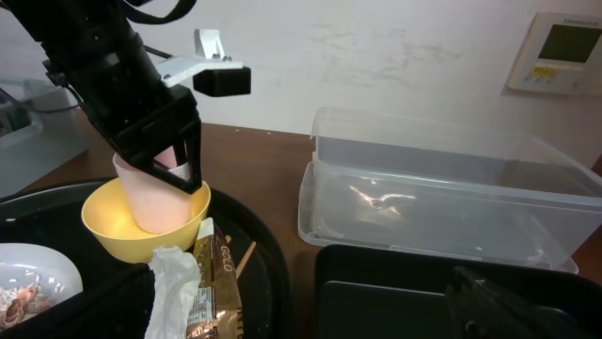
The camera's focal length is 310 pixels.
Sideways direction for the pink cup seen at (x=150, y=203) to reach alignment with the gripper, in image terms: right.
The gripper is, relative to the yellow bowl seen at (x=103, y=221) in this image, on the right.
